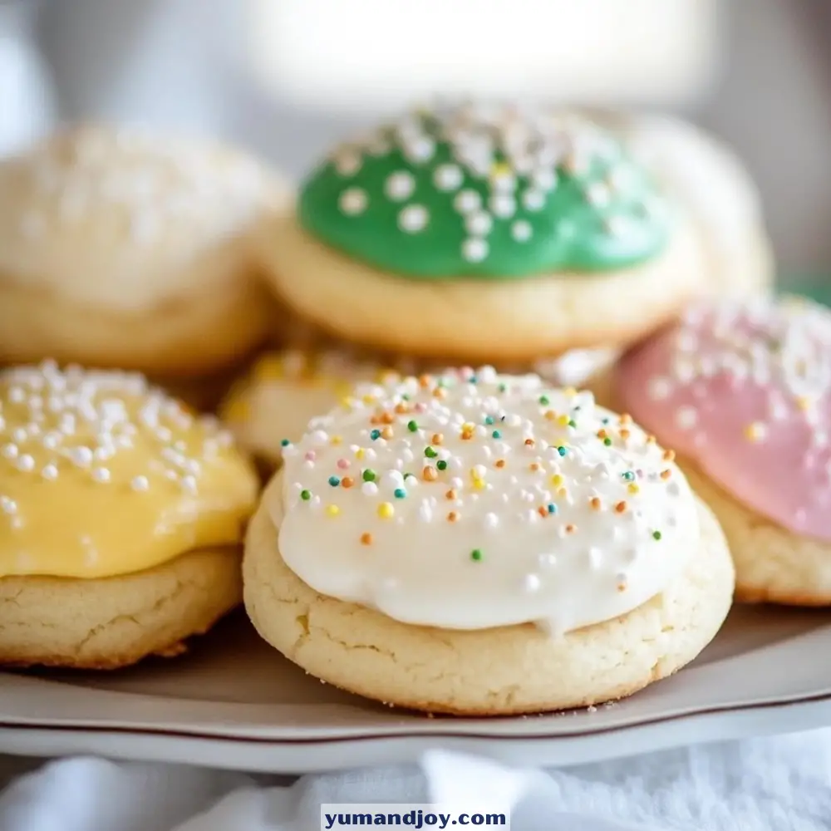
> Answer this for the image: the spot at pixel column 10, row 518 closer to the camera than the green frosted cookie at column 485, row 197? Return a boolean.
true
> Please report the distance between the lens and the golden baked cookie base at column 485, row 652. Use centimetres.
Somewhere near 19.2 cm.
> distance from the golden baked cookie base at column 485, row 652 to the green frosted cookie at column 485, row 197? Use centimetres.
About 8.2 cm apart.
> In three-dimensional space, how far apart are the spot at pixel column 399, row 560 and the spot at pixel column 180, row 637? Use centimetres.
That's roughly 4.0 cm.
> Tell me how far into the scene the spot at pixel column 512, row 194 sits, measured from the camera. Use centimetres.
It's 24.4 cm away.
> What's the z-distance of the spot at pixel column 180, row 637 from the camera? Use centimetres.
It's 21.7 cm away.
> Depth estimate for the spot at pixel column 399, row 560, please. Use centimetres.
Looks like 19.4 cm.
